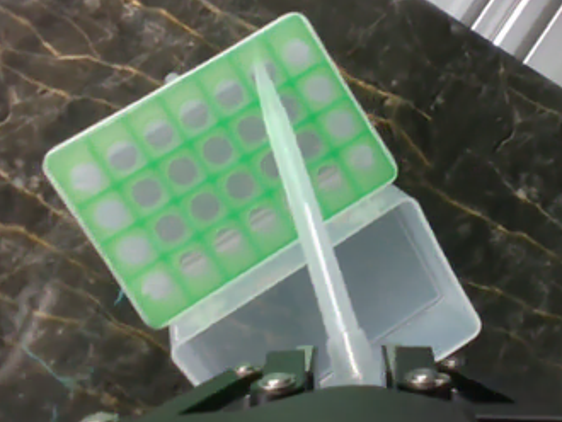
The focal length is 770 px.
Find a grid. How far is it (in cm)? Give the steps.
Position in the image: (164, 177)
Endpoints: (95, 245), (345, 86)
Size in the image = sqrt((345 - 95)^2 + (245 - 86)^2) = 296 px
Physical size: about 12.2 cm
Depth = focal length * physical size / size in the image = 770 * 12.2 / 296 = 31.7 cm
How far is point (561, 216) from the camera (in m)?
0.486
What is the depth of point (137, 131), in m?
0.315
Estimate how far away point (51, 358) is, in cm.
43.7
